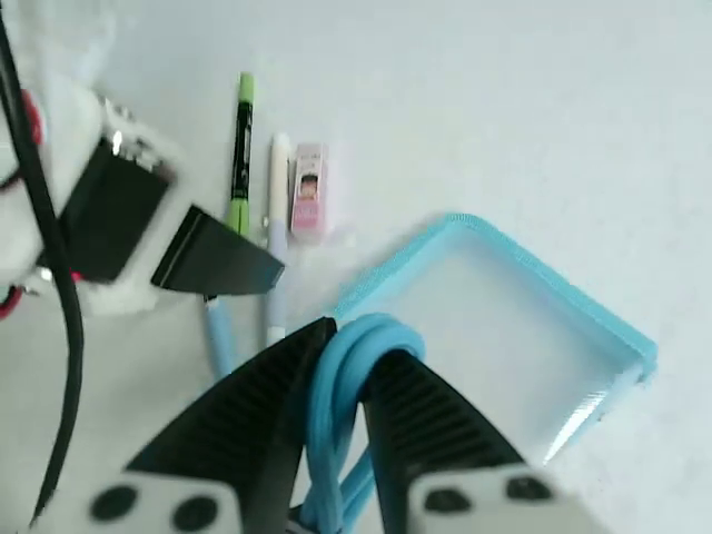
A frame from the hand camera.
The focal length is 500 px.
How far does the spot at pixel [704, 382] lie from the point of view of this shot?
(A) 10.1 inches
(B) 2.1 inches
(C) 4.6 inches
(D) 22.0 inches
A
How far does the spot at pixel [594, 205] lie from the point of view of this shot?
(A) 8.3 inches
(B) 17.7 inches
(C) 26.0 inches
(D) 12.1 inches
D
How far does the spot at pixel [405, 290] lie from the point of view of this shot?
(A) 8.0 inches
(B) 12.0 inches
B
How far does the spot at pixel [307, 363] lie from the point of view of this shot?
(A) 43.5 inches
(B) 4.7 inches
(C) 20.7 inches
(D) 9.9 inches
B
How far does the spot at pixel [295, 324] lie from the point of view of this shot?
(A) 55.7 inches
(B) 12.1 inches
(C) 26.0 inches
B
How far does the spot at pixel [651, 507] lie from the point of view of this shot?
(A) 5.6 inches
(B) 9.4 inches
B
